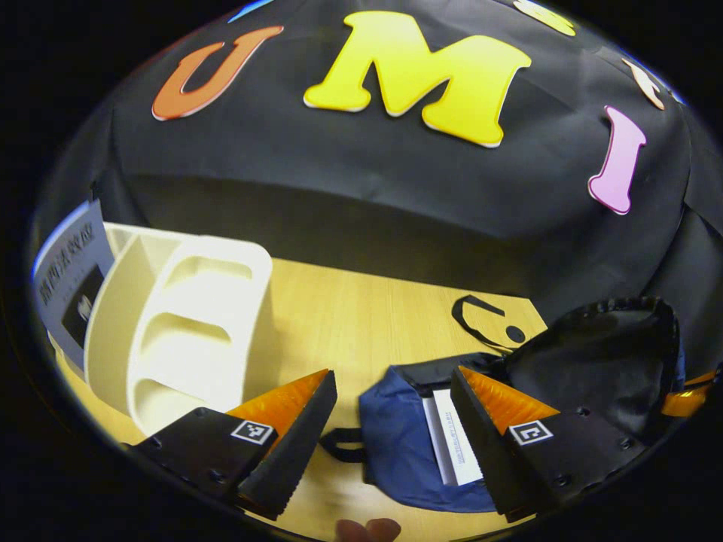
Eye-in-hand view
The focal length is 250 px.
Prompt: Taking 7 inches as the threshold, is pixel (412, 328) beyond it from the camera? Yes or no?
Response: yes

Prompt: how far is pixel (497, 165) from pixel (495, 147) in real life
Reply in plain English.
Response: Looks like 1.4 inches.

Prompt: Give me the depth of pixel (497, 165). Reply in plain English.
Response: That's 12.7 inches.

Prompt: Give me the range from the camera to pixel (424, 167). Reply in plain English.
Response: Estimated at 13.5 inches.

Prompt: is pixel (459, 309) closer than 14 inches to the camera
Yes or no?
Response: no

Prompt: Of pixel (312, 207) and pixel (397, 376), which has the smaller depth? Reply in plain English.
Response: Pixel (397, 376), I think.

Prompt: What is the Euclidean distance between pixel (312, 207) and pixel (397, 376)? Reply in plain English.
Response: Best guess: 12.9 inches.

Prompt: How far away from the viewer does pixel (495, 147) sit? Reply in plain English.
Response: 12.0 inches, roughly.

